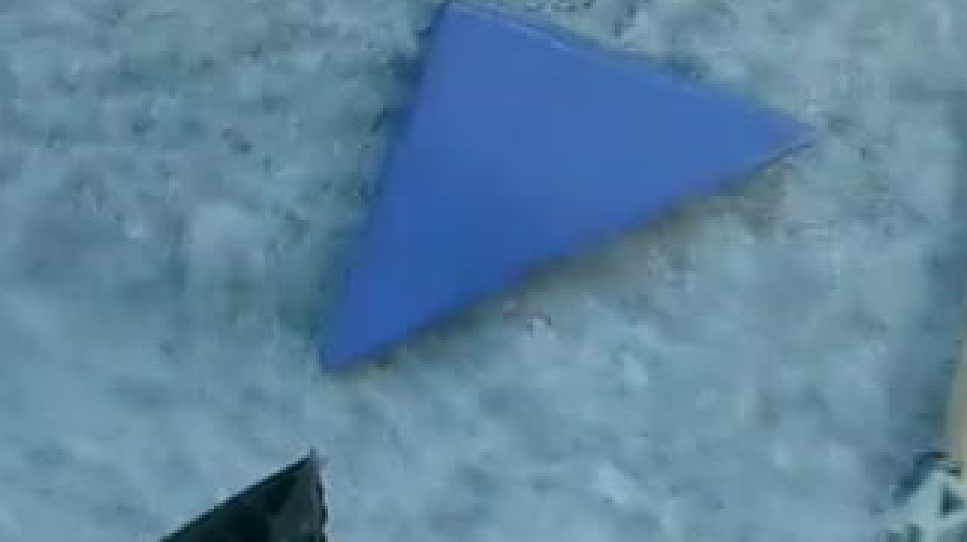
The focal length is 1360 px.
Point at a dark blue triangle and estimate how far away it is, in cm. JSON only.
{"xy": [528, 170], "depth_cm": 15.9}
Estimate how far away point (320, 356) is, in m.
0.167
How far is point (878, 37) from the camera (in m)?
0.166
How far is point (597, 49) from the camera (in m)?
0.159
